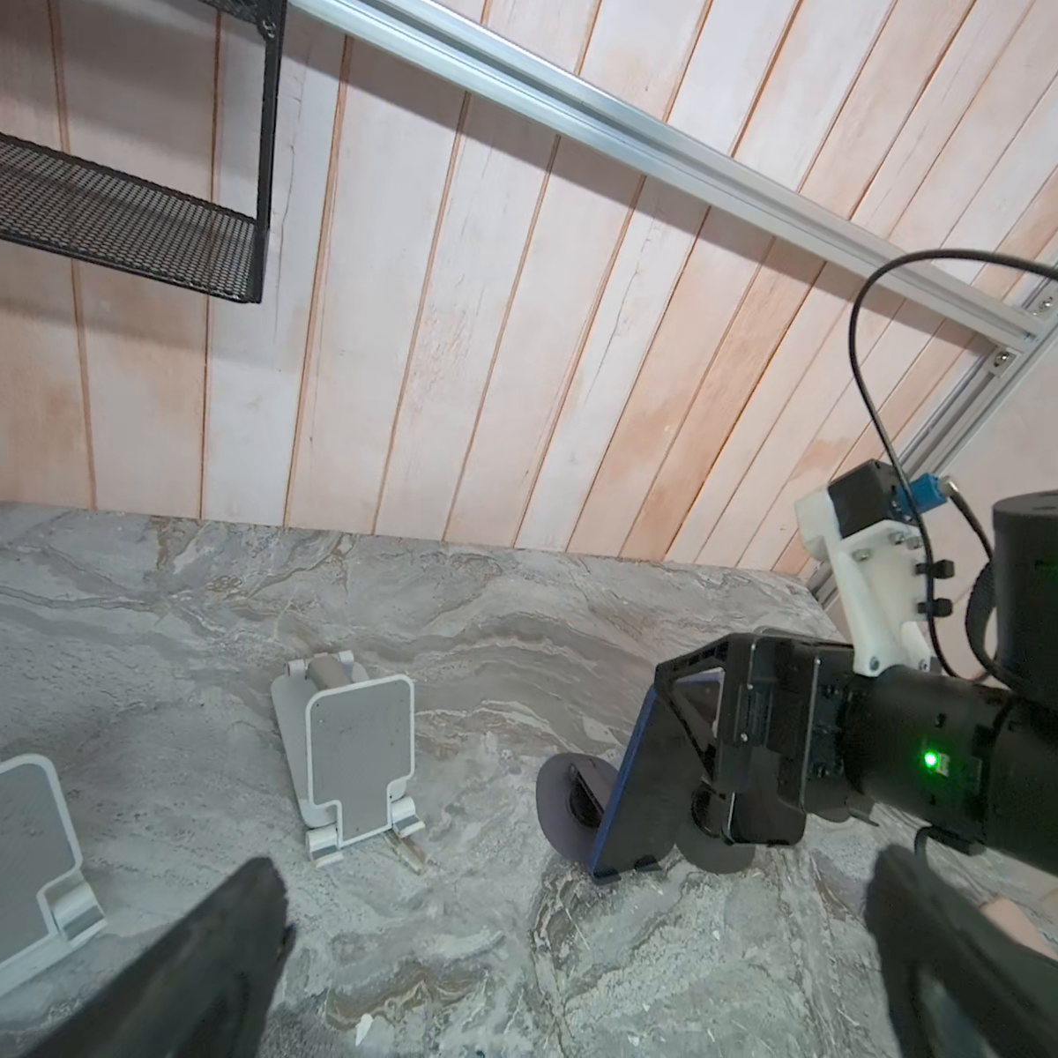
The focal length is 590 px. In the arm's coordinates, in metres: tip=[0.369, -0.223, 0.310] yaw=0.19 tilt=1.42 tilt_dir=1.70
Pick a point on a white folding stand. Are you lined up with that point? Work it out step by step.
White folding stand: pixel (342, 714)
Going straight down, the gripper lands: below the picture
Error right in the picture ≈ -0.059 m
Error up in the picture ≈ 0.187 m
Picture right, in the arm's axes = (cos(yaw), sin(yaw)) = (cos(0.19), sin(0.19)) = (0.982, 0.189)
Picture up, in the arm's axes = (-sin(yaw), cos(yaw)) = (-0.189, 0.982)
Move = error right × picture right + error up × picture up = -0.059 × (0.982, 0.189) + 0.187 × (-0.189, 0.982) = (-0.093, 0.172) m
New position = tip + move = (0.369, -0.223) + (-0.093, 0.172) = (0.276, -0.051) m
Distance to move = √((-0.093)² + 0.172²) = 0.196 m
Lined up (within 0.02 m)? 0.196 ≥ 0.02, so no
